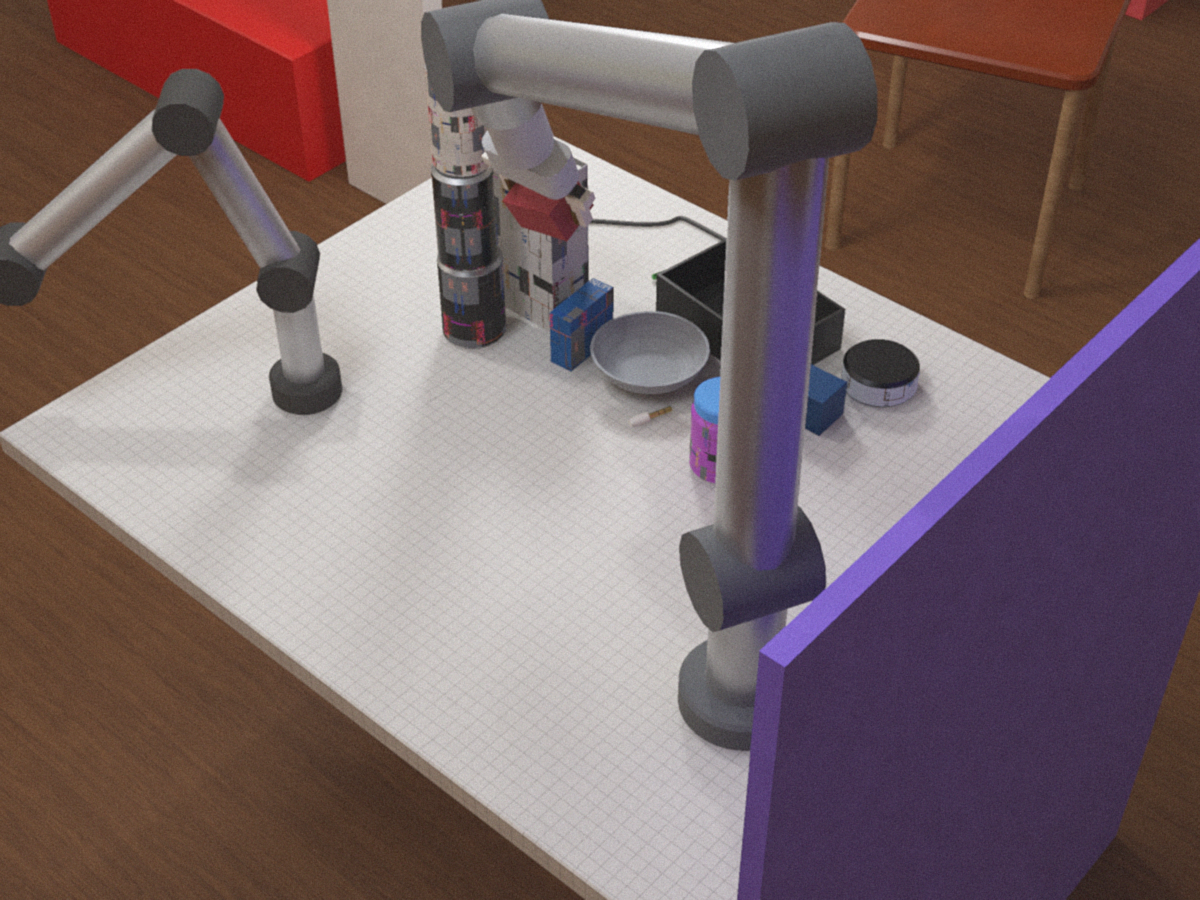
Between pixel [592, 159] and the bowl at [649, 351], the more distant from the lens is pixel [592, 159].
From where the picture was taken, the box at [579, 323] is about 6.3 feet away.
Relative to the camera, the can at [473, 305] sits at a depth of 6.4 feet.
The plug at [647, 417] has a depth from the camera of 6.2 feet.
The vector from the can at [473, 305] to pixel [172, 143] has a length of 1.3 feet.
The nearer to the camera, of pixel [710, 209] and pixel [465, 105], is pixel [465, 105].
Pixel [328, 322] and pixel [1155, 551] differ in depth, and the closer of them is pixel [1155, 551].
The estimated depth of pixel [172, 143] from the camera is 5.5 feet.
